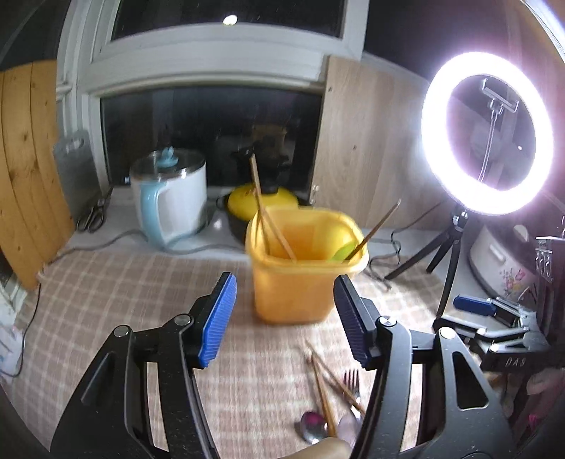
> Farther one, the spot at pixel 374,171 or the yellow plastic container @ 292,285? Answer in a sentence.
That would be the spot at pixel 374,171.
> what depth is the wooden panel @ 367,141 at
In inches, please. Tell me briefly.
Maybe 18.1 inches.
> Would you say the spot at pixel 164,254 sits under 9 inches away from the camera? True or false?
False.
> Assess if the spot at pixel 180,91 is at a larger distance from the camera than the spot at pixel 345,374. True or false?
True.
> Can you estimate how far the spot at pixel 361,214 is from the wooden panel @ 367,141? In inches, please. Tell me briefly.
About 7.6 inches, straight-line.
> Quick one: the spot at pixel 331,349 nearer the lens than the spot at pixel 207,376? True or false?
False.
